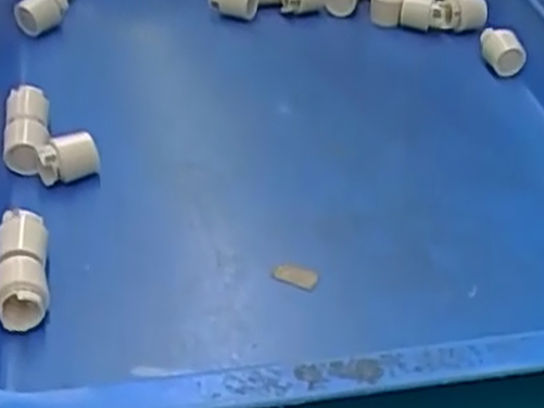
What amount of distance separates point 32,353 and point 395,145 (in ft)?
0.740

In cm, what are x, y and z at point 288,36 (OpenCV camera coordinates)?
(1.1, -10.7, 57.9)

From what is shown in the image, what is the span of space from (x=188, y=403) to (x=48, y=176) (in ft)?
0.603

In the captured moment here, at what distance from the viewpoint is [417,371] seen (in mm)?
292

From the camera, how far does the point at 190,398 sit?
0.281 meters

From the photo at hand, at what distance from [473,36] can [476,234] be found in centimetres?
19.0

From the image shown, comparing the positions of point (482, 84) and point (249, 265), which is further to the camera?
point (482, 84)

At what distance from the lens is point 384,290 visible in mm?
377

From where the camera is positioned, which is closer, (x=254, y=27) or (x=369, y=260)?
(x=369, y=260)

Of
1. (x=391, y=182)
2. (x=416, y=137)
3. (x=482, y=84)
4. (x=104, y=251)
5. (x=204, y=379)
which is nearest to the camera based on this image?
(x=204, y=379)

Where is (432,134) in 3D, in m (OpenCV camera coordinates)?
(0.091, -0.039, 0.496)

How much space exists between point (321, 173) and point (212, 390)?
18.9cm

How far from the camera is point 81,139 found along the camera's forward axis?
1.397 ft

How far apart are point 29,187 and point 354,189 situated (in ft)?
0.521

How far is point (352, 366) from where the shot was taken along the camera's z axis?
0.291 metres

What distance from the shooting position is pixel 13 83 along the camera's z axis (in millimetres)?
473

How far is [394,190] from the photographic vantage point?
436 mm

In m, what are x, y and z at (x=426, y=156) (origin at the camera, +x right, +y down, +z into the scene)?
(0.084, -0.025, 0.475)

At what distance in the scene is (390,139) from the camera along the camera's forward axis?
1.576 ft

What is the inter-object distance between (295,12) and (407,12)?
73 mm

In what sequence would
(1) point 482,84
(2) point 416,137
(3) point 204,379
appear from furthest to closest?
(1) point 482,84
(2) point 416,137
(3) point 204,379

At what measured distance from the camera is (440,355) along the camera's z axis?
297 millimetres

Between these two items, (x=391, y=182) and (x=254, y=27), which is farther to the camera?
(x=254, y=27)
